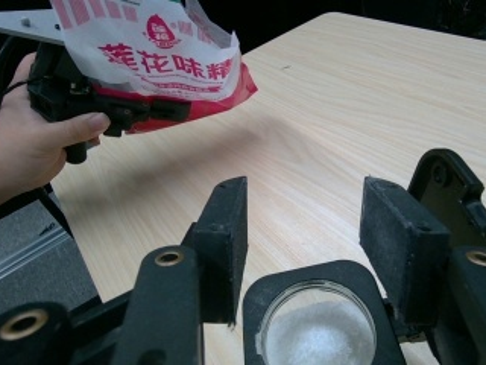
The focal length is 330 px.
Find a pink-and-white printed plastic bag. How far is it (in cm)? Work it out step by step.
Pixel: (146, 46)
Opposite edges: (75, 60), (242, 60)
Apparent size = 242 − 75 = 167 px
Real size ≈ 14.0 cm
Distance from the camera = focal length × real size ÷ apparent size = 330 × 14.0 ÷ 167 = 27.7 cm
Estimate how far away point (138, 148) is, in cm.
45.3
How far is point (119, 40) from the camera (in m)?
0.250
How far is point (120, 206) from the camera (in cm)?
37.8
